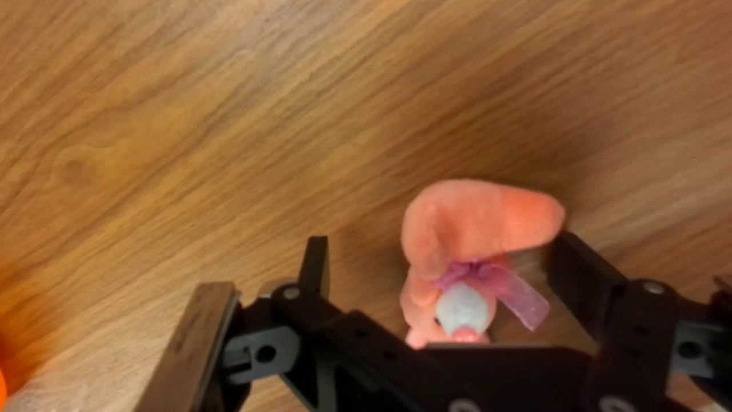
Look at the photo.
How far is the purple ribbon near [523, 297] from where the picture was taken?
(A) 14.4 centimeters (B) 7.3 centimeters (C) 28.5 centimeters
(A)
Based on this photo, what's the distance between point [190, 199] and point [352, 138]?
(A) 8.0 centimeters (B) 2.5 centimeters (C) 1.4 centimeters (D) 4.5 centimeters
(A)
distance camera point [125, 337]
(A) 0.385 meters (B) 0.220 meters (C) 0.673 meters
(B)
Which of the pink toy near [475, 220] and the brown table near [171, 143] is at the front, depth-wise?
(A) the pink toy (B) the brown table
(A)
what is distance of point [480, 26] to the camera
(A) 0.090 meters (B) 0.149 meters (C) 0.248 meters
(B)
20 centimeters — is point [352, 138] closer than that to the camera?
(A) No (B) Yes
(B)
